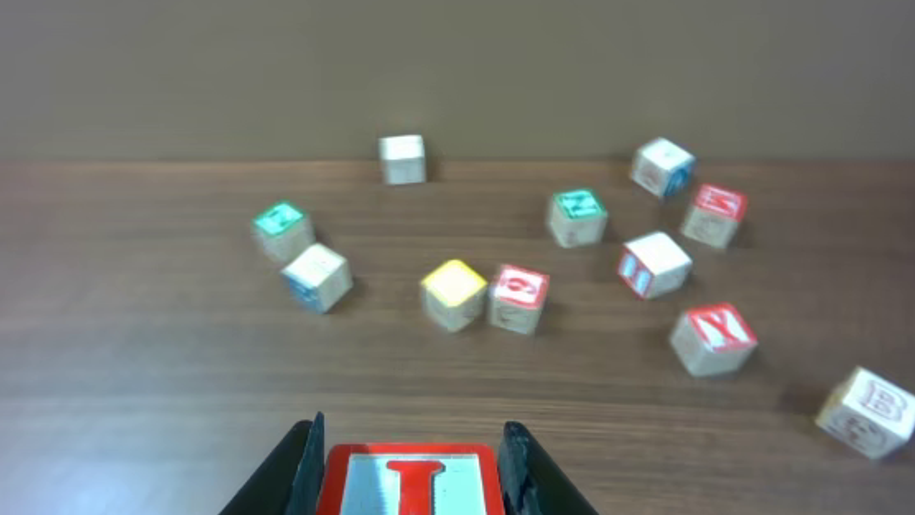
- Should the TCP slide left or right to align with the small wooden cube seen at (869, 417)? Use a full sentence.
- Horizontally, the small wooden cube seen at (869, 417) is offset from the gripper to the right.
- By how much should the gripper move forward to bring its tips level with the small wooden cube seen at (869, 417)? Use cm. Use a full sentence.
- The small wooden cube seen at (869, 417) lies ahead of the gripper tips, along the gripper axis, by 14.7 cm.
